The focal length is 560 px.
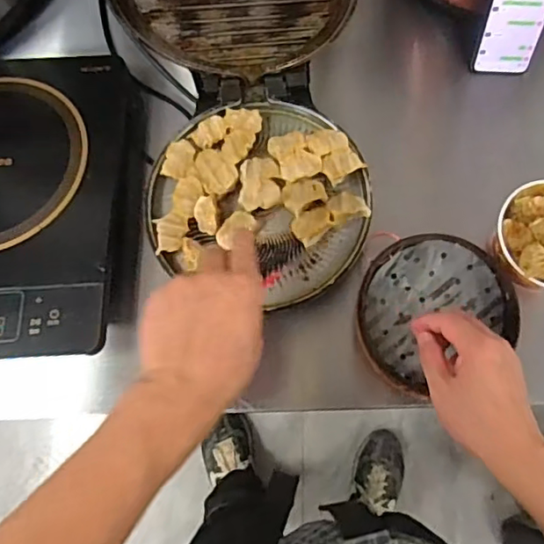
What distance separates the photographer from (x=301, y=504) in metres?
1.36

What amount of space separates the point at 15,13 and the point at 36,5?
0.145 ft

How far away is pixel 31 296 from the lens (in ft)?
2.02

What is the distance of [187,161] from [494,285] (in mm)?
369

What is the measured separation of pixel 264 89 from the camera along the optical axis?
648mm

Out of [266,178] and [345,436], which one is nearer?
[266,178]

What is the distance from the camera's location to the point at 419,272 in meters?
0.60

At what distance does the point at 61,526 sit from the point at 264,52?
0.47 meters

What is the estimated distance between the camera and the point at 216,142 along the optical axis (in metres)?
0.64

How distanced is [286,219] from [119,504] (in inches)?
13.71

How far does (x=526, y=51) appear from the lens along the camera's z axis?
25.14 inches

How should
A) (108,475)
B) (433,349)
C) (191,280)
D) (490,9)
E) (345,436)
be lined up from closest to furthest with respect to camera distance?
(108,475)
(191,280)
(433,349)
(490,9)
(345,436)

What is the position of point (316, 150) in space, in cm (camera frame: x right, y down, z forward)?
(5.2, -14.0, 61.8)

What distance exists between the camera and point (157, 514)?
138.2 cm

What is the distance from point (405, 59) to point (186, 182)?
0.48 m

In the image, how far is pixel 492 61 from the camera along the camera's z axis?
2.167 ft

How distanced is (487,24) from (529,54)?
7.5 centimetres

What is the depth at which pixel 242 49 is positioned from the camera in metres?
0.59

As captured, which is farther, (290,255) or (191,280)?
(290,255)

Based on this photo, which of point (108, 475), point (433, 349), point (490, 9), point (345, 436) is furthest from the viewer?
point (345, 436)

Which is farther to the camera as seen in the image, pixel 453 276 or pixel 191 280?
pixel 453 276

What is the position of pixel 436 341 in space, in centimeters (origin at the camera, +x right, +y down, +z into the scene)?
(14.9, 6.0, 50.4)

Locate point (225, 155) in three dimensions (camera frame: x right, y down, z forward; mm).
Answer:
(-52, -136, 630)
